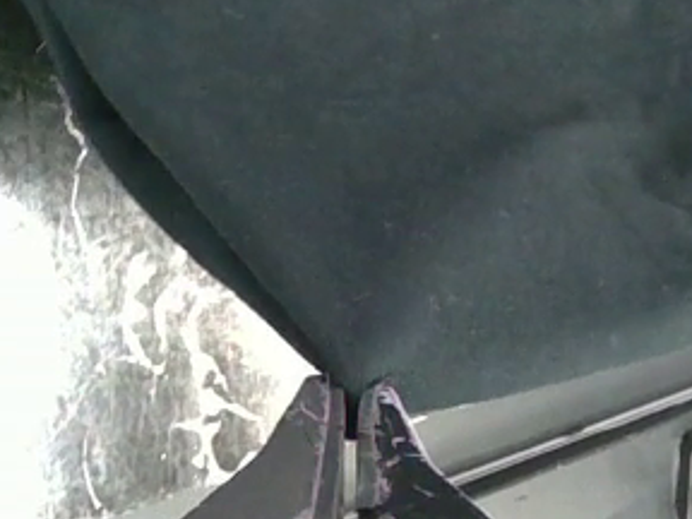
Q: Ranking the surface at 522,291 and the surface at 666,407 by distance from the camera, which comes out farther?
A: the surface at 666,407
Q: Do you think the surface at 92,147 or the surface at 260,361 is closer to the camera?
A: the surface at 92,147
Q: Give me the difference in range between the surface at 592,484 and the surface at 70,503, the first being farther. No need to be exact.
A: 6 in
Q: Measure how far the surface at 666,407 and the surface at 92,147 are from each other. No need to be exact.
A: 13 in
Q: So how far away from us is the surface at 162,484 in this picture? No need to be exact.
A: 12 in
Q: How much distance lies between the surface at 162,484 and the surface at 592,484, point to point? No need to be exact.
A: 9 in
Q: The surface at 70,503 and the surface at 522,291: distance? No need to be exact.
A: 7 in
